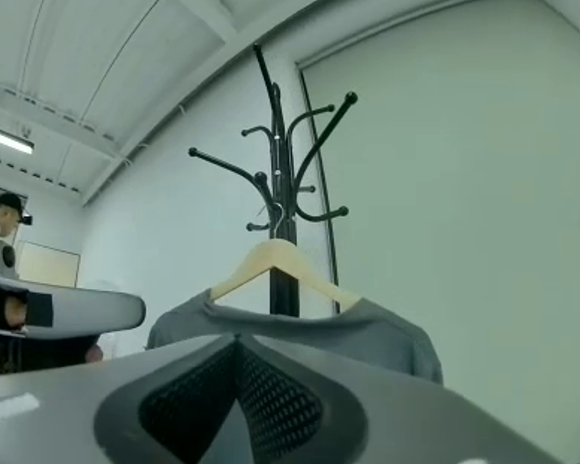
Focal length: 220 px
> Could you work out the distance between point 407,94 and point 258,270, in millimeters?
approx. 1050 mm
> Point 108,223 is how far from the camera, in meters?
approx. 2.101 m
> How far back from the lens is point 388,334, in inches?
approx. 10.6 in
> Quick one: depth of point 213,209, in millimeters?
approx. 1139 mm
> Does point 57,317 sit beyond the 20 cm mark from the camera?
no
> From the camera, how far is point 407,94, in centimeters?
approx. 89.7 cm
